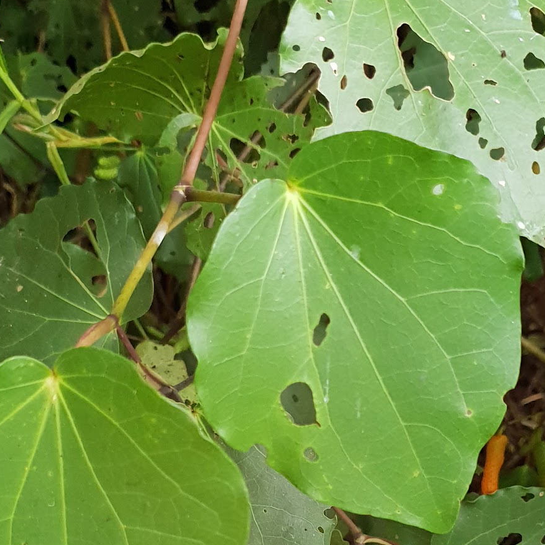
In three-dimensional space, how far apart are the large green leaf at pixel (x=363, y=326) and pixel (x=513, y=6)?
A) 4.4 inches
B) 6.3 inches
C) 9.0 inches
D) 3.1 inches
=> A)
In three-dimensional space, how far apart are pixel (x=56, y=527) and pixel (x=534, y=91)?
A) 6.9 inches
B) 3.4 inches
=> A)
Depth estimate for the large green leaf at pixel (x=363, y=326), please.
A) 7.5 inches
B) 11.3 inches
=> A)
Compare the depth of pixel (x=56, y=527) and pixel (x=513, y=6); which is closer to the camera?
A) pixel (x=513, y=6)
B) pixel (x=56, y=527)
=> B)
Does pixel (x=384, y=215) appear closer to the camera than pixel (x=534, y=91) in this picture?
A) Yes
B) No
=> A)
